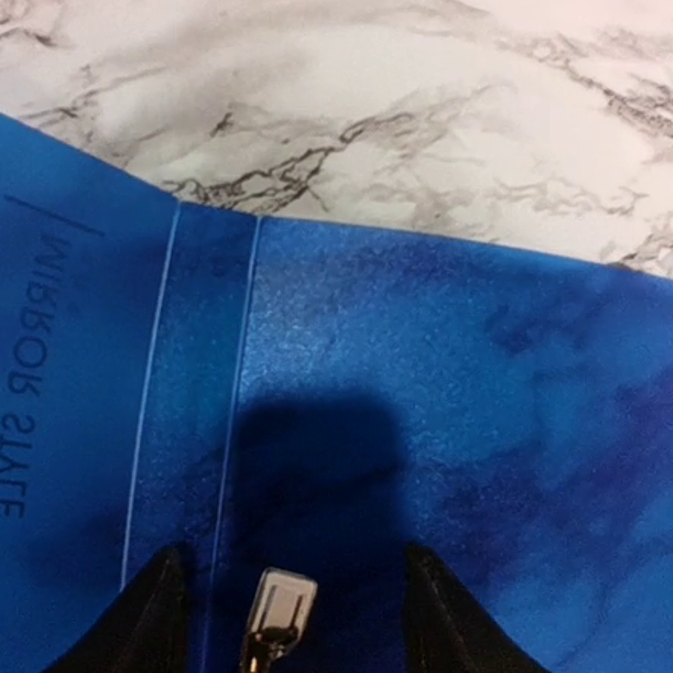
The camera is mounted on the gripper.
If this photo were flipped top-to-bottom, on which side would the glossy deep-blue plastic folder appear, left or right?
Left
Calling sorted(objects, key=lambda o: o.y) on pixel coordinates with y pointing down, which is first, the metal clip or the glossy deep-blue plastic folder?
The glossy deep-blue plastic folder
